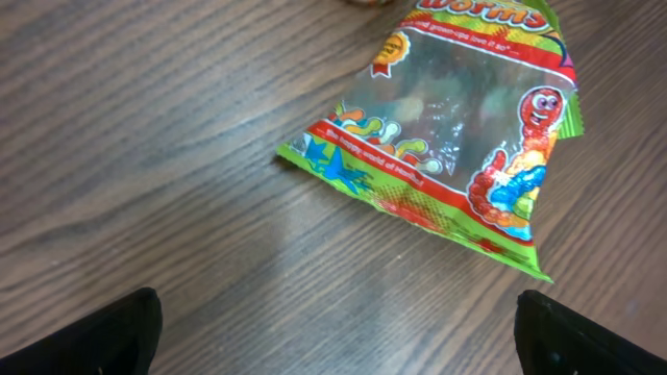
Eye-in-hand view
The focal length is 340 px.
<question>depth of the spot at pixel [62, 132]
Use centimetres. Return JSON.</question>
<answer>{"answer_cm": 15.4}</answer>
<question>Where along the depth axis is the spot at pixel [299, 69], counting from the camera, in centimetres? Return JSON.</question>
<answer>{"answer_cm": 18.8}</answer>
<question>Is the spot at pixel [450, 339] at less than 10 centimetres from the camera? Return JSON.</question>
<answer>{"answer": false}</answer>
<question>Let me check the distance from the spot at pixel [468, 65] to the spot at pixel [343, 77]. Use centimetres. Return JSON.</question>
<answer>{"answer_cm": 6.8}</answer>
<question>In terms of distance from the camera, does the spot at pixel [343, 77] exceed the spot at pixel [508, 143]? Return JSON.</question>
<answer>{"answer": true}</answer>
